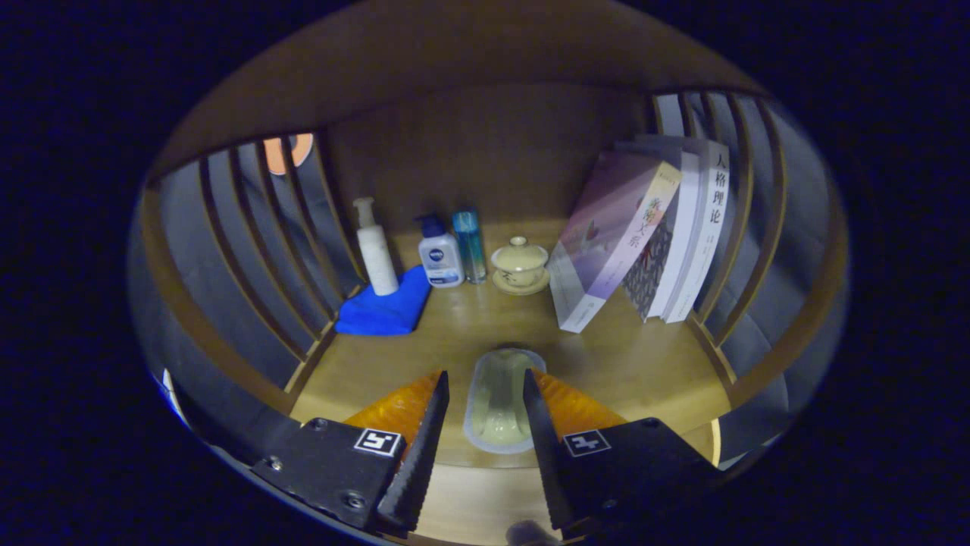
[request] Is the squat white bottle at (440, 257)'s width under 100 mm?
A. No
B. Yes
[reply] B
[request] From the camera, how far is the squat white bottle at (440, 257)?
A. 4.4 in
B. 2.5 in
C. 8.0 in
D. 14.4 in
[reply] D
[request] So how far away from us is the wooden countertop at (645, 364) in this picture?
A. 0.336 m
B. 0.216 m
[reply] B
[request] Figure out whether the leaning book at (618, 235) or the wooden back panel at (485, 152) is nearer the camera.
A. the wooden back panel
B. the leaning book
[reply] B
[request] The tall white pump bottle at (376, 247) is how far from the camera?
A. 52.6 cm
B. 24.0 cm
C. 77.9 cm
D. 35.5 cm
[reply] D
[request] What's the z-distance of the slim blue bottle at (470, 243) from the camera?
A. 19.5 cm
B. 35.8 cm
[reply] B
